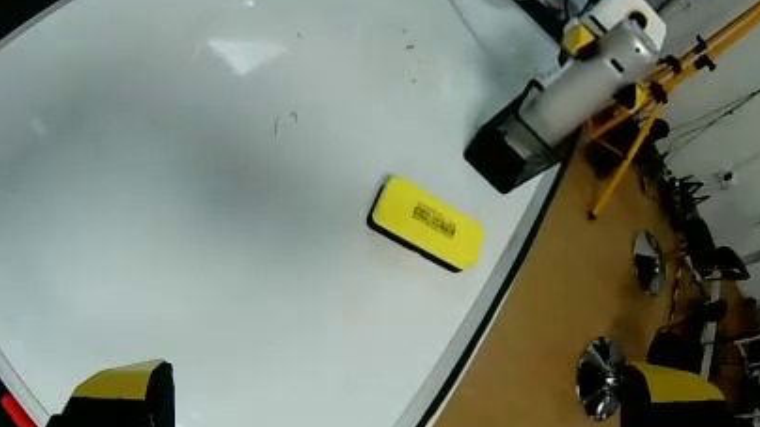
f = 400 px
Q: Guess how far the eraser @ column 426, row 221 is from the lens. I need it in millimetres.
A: The depth is 364 millimetres.
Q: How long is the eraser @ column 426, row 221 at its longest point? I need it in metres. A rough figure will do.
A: It's about 0.12 metres long.
